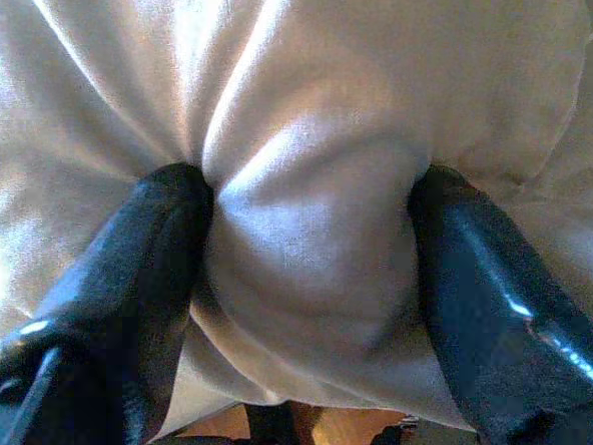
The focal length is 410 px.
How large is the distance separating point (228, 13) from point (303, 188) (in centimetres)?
3.3

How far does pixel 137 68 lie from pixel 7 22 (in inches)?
1.04

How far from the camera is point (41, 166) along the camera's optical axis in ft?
0.29

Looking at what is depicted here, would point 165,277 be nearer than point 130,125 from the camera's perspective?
Yes

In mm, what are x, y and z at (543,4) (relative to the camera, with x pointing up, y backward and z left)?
(48, -85, -54)

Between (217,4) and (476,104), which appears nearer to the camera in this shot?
(217,4)

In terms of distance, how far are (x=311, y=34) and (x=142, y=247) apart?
0.147 ft

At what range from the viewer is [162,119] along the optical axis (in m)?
0.09

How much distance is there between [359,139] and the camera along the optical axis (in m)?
0.07

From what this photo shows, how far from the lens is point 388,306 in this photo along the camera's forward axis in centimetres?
8.1

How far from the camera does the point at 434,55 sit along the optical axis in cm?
7.6

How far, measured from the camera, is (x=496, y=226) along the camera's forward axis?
6.4 centimetres

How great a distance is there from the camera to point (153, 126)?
0.09 metres

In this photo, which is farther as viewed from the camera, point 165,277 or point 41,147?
point 41,147

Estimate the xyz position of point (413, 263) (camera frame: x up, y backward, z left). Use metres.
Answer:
(-0.009, -0.083, -0.024)

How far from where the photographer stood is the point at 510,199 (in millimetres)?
101

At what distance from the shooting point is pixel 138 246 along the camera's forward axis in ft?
0.20

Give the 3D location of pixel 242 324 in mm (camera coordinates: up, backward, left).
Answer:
(-22, -86, 12)

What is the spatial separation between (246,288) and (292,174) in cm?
2.7

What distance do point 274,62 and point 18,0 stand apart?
0.06 meters

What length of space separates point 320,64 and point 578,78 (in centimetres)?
7.0
